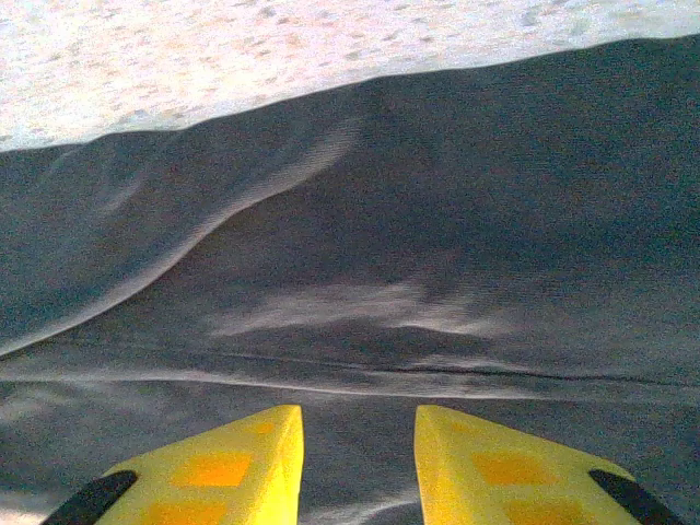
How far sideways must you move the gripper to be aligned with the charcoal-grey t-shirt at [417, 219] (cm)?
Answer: right 2.4 centimeters
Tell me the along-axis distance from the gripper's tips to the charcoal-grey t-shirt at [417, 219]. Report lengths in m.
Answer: around 0.089 meters
